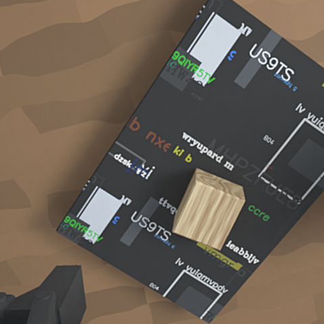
Is the book at [228, 132] more remote from the camera than the spot at [9, 285]? Yes or no? no
What distance separates the spot at [4, 57] from the camera? about 0.296 metres
Distance of the block at [208, 209] from camera < 0.18 metres? Yes or no? no
Distance of the spot at [248, 80] from the lens? about 0.265 metres
